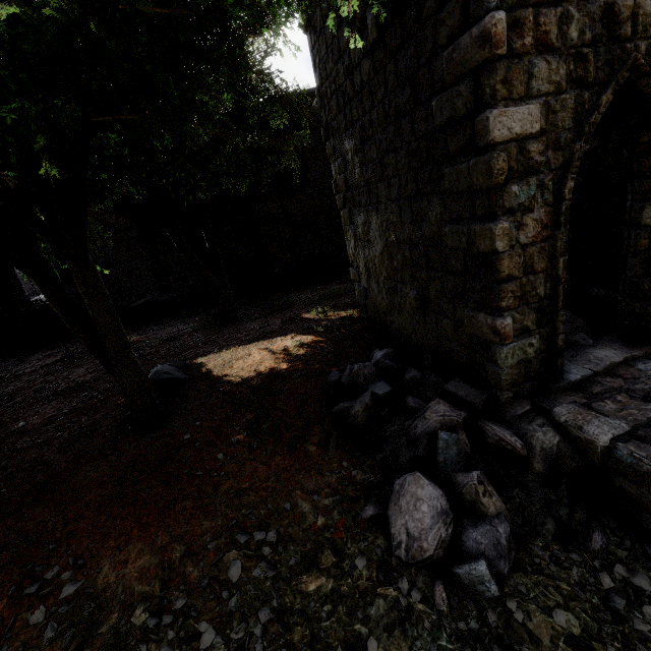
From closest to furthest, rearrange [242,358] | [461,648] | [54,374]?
[461,648]
[242,358]
[54,374]

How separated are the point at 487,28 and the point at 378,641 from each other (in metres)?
6.30

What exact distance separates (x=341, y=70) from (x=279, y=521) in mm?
8344

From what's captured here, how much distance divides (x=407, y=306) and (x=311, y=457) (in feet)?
12.1

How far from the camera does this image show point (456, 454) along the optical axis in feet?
14.8

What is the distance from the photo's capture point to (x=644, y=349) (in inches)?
210

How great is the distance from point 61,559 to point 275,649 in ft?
9.58

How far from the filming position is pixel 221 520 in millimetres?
4352

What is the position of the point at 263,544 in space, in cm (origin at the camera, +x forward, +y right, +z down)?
(407, -77, 274)

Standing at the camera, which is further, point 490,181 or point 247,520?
point 247,520

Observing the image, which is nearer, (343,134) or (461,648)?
(461,648)

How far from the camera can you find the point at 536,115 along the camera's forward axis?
3.75 meters

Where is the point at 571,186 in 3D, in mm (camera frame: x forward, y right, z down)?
(4160, 3140, -1775)

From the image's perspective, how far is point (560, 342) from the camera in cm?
488

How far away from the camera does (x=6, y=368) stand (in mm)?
11828

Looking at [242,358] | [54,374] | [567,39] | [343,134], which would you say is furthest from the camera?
[54,374]

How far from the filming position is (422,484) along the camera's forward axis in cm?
412

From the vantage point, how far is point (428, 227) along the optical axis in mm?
5445

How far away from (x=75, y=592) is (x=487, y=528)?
190 inches

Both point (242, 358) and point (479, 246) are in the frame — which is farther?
point (242, 358)

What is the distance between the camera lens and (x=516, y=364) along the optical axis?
476 cm

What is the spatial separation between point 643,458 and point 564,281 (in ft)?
7.57

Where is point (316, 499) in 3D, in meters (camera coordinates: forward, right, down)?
(4.52, -0.12, 2.42)
